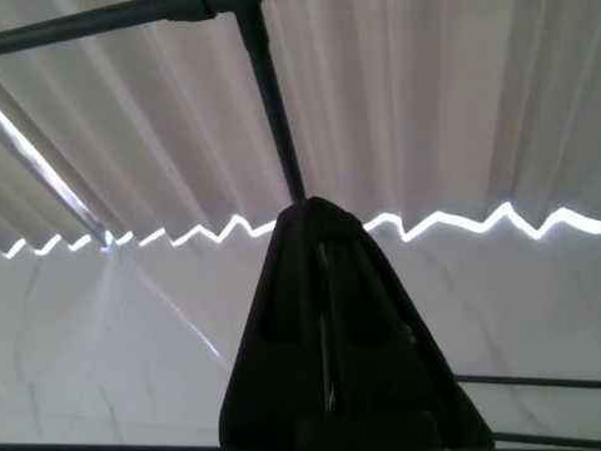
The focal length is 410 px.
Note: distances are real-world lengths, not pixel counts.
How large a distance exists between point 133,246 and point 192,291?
0.375 metres

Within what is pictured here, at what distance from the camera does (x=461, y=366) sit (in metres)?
1.165

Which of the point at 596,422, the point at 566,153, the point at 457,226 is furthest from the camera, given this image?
the point at 457,226

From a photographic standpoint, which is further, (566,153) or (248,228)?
(248,228)

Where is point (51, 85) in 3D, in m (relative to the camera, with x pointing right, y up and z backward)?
(-0.703, 0.397, -1.102)

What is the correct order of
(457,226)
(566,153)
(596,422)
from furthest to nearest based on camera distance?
1. (457,226)
2. (566,153)
3. (596,422)

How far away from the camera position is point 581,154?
1244 mm

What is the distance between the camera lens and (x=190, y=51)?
1.022 meters

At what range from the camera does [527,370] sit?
1.130m

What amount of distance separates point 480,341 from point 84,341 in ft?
4.383

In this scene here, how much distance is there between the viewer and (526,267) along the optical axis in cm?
130.1

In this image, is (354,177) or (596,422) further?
(354,177)

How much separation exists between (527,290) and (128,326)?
4.376ft

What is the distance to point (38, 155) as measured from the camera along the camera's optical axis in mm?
1345

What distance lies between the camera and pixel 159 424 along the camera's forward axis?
3.992ft

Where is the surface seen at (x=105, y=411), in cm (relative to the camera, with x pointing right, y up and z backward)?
(-63.1, -60.6, -127.0)

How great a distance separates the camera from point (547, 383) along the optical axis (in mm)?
1095

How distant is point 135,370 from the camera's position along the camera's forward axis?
4.382 ft

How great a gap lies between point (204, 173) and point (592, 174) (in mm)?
1233

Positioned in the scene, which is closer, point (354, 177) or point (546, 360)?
point (546, 360)

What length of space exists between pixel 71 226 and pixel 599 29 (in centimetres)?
183.3

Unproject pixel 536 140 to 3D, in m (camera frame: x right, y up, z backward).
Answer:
(0.679, 0.243, -1.202)

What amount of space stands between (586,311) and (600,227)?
0.304 m
